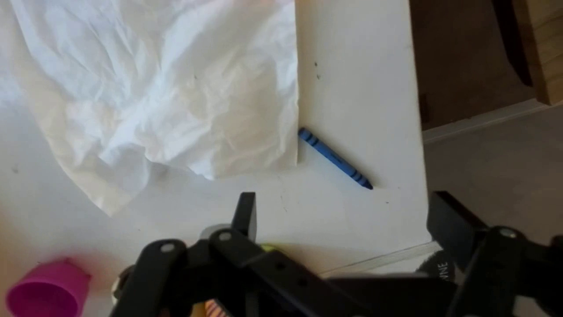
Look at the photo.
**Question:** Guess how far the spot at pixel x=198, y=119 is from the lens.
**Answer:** about 0.221 m

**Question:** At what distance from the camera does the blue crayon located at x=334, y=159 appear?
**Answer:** about 0.258 m

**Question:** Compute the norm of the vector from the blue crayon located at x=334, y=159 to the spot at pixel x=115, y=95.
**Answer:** about 0.169 m

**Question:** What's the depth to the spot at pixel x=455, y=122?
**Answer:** about 1.432 m

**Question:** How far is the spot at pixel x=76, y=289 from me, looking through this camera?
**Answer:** about 0.279 m

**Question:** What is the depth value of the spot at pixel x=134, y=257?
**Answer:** about 0.302 m

